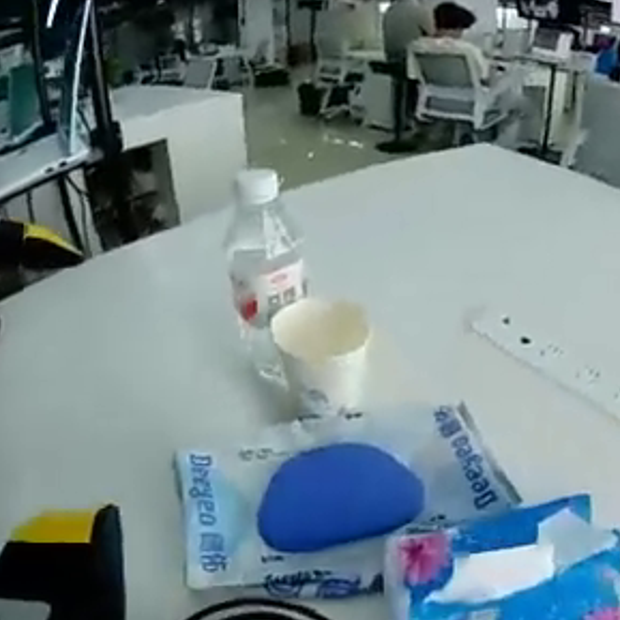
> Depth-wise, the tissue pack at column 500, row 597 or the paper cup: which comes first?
tissue pack
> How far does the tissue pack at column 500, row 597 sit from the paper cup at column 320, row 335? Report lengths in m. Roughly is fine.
0.22
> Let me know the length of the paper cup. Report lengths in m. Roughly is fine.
0.09
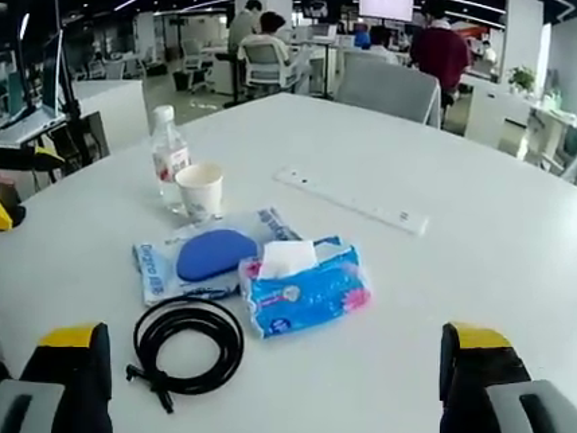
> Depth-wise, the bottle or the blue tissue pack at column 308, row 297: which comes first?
blue tissue pack
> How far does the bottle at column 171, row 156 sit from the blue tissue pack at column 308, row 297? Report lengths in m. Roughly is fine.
0.29
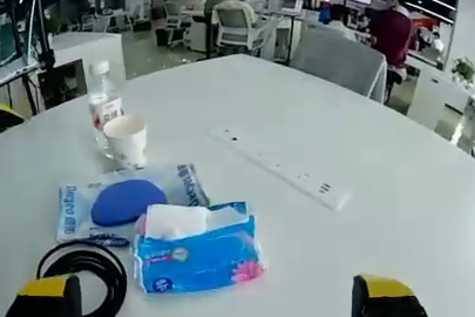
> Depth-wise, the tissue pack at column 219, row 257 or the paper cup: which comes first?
tissue pack
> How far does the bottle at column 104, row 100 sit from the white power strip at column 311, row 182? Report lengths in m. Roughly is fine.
0.37
